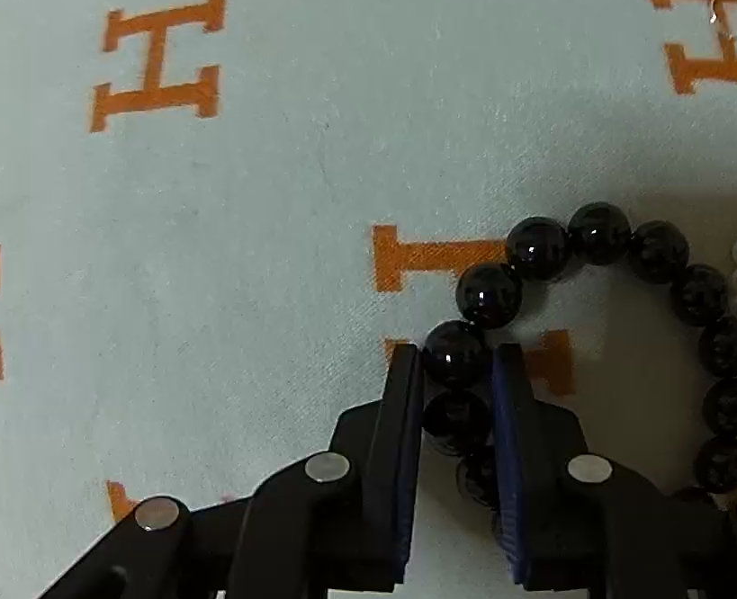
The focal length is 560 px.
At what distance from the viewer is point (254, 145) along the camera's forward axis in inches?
5.64

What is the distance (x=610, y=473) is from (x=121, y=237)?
0.136 meters

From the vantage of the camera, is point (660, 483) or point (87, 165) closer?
point (660, 483)

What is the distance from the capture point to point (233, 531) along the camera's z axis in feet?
0.246

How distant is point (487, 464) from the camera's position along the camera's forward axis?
0.119 m

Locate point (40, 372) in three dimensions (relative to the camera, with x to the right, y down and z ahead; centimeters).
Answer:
(-10.3, 2.6, 15.1)

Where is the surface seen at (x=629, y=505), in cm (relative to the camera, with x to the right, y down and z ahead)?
(3.4, 3.0, 6.6)

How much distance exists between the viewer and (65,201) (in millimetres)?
152

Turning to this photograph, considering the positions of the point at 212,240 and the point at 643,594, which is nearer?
the point at 643,594

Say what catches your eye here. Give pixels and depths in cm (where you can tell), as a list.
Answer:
- blanket [269, 173]: 14.2 cm
- black bead bracelet [705, 297]

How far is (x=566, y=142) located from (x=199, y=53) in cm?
10.8

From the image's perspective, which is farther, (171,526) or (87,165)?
(87,165)

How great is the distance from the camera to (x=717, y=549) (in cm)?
6.0

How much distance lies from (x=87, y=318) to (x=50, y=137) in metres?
0.061

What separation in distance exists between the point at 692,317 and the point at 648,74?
68mm

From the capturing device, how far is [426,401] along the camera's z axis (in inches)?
4.90

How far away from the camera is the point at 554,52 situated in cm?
13.2

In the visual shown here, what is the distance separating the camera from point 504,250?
0.132m
